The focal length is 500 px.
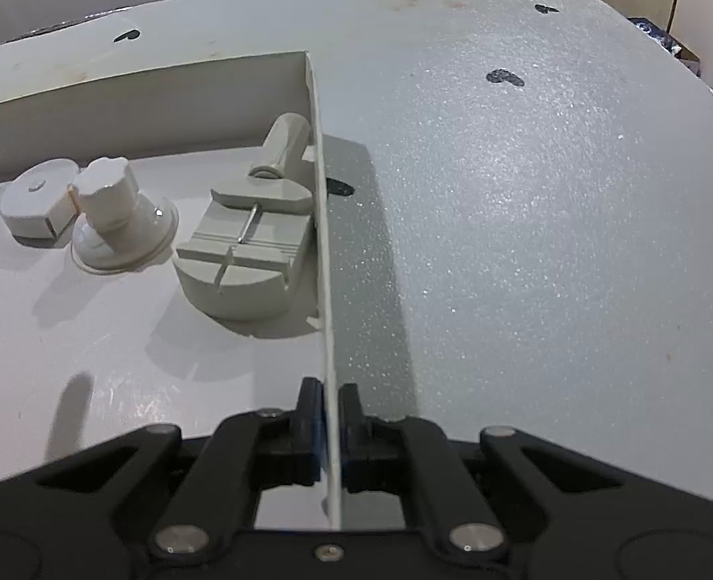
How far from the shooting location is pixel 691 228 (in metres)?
0.224

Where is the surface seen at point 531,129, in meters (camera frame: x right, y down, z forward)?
(0.106, -0.095, 0.279)

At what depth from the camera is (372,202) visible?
237mm

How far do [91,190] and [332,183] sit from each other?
11.7 centimetres

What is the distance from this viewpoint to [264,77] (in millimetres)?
247

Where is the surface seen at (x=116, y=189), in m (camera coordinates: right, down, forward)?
(-0.103, -0.043, 0.194)

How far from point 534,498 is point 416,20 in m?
0.423

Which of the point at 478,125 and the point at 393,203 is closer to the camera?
the point at 393,203

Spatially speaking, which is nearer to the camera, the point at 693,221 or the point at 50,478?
the point at 50,478

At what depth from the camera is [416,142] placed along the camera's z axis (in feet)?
0.882

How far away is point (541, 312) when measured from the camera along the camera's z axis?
0.634 feet

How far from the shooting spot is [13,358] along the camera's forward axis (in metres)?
0.178

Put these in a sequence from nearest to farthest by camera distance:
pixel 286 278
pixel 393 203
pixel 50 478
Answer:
pixel 50 478 < pixel 286 278 < pixel 393 203

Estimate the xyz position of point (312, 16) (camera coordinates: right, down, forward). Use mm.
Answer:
(-38, -245, 402)

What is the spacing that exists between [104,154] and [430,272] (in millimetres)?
205

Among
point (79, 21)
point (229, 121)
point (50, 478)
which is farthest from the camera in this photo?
point (79, 21)

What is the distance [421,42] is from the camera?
0.359 m

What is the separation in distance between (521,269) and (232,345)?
0.406 ft

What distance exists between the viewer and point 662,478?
0.477ft

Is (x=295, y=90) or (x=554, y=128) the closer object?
(x=295, y=90)

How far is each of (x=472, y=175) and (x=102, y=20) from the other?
0.464 m

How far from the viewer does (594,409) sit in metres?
0.165

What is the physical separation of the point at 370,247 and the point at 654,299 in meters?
0.131
